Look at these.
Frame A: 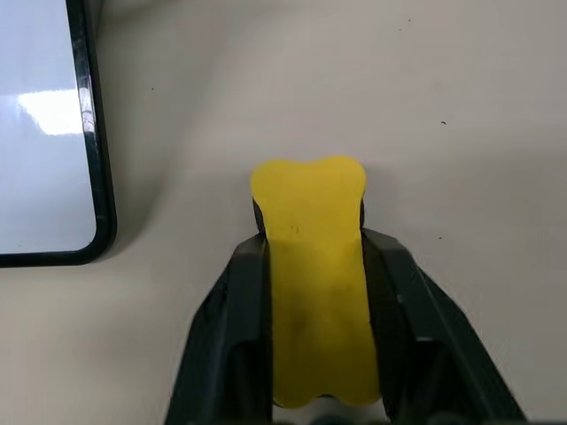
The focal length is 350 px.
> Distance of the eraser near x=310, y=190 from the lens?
Approx. 9.6 centimeters.
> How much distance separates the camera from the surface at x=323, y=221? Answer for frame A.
Approx. 9.3 centimeters.
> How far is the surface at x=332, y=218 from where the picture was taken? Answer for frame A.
Approx. 9.4 centimeters.
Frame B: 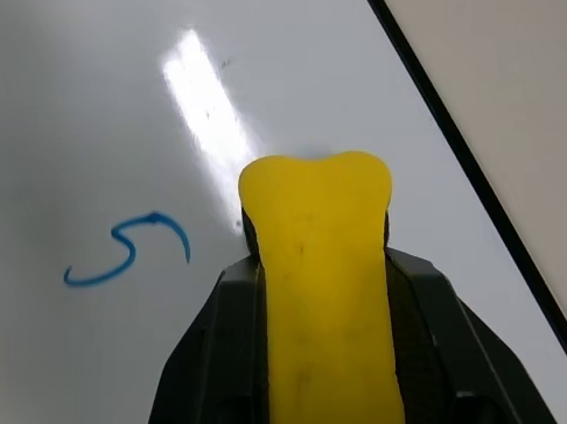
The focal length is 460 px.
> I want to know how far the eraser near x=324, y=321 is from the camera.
Approx. 8.5 centimeters.
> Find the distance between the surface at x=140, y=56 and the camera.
Approx. 13.8 centimeters.
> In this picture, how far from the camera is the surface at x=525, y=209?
Approx. 13.4 centimeters.
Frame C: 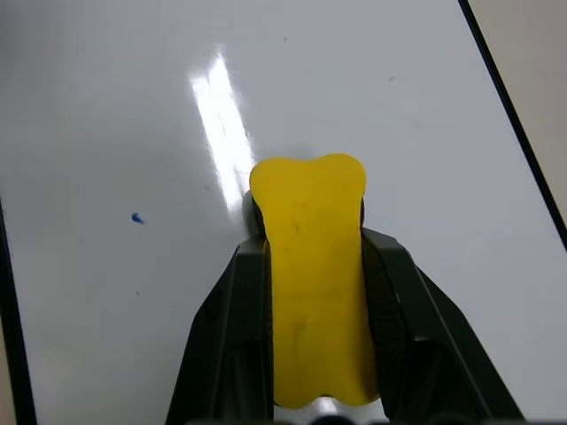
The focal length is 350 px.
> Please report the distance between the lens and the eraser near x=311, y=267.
Approx. 8.8 centimeters.
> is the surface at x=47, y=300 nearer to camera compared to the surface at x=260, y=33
Yes.
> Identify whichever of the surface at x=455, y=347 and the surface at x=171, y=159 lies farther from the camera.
The surface at x=171, y=159.
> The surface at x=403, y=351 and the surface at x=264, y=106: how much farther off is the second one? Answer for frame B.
Approx. 6.0 centimeters.
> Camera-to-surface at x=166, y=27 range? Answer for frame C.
Approx. 12.5 centimeters.
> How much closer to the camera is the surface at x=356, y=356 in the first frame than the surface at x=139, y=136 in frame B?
5.1 centimeters.
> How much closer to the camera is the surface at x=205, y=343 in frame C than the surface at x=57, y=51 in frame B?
7.4 centimeters.
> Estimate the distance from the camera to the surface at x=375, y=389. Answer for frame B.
Approx. 7.9 centimeters.
